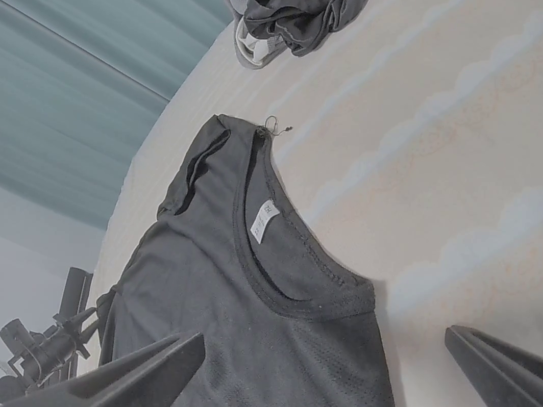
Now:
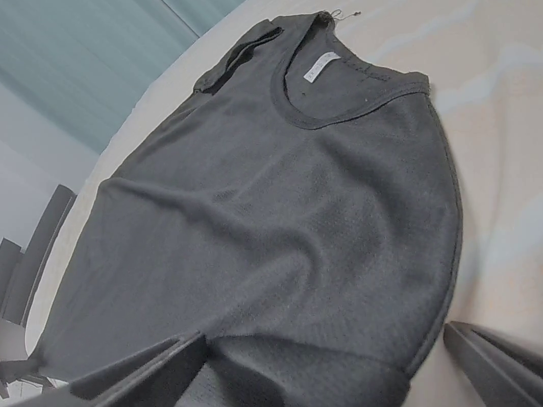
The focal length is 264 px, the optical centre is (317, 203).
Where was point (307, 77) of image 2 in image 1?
[254, 233]
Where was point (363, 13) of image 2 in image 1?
[294, 129]
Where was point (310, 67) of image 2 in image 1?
[255, 216]
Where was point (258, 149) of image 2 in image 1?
[231, 320]
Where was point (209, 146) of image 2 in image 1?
[192, 294]
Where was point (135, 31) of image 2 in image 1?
[105, 109]
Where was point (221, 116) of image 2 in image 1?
[194, 256]
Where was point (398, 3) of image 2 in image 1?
[328, 114]
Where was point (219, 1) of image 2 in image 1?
[176, 61]
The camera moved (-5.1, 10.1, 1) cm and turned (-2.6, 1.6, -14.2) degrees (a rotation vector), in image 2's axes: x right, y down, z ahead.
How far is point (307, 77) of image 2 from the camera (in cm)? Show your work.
Match in image 1: (254, 233)
Lens distortion: too large to triangulate
Depth by eye ≈ 20.0 cm
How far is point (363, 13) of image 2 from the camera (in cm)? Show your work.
Match in image 1: (294, 129)
Lens distortion: too large to triangulate
Depth by eye ≈ 22.0 cm
